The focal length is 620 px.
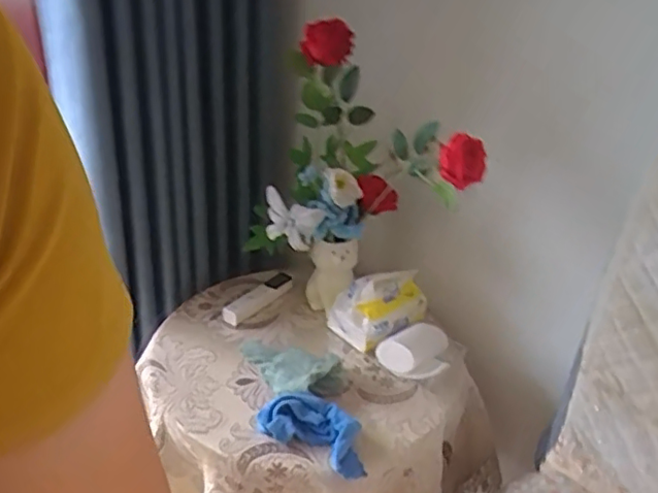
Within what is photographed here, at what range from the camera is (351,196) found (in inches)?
35.15

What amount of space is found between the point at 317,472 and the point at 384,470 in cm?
9.5

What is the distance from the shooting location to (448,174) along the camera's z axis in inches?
27.40

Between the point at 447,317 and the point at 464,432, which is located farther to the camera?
the point at 447,317

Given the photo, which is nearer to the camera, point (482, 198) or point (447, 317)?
point (482, 198)

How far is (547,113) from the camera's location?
0.632 m

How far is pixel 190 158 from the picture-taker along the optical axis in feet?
3.224

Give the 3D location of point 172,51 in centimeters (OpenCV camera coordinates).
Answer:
(-22.5, -28.2, 88.8)

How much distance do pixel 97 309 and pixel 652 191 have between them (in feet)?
1.855

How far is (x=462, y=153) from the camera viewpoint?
69.5cm

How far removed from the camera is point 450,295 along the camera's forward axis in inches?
45.11

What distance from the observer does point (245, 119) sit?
3.365 ft

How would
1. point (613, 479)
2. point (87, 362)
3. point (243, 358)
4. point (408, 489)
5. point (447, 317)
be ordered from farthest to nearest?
point (447, 317) > point (243, 358) > point (408, 489) > point (613, 479) > point (87, 362)

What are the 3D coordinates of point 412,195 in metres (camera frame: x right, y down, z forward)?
(0.152, -0.093, 1.125)

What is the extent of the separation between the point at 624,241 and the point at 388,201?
1.173 feet

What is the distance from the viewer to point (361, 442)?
2.639 ft

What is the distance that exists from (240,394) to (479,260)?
0.456 metres

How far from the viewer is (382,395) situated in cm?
88.7

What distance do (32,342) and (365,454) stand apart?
622 mm

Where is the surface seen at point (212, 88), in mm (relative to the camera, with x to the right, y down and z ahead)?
(-181, -247, 961)

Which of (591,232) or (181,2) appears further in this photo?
(181,2)

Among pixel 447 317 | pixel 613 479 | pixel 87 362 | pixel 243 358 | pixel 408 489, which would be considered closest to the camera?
pixel 87 362

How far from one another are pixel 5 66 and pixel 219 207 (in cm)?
87.8
